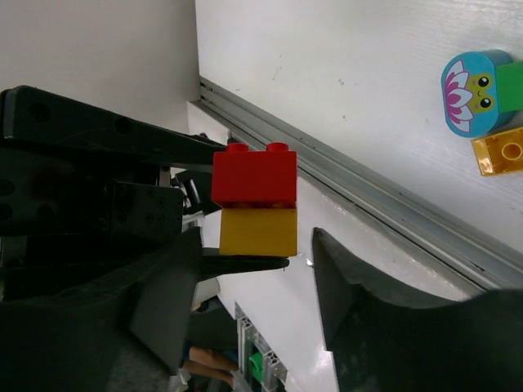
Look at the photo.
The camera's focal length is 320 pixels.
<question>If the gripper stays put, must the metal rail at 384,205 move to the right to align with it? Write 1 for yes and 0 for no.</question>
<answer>0</answer>
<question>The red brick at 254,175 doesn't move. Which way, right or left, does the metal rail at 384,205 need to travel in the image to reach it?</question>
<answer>left</answer>
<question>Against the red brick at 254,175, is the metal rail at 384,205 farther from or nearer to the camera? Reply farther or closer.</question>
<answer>farther</answer>
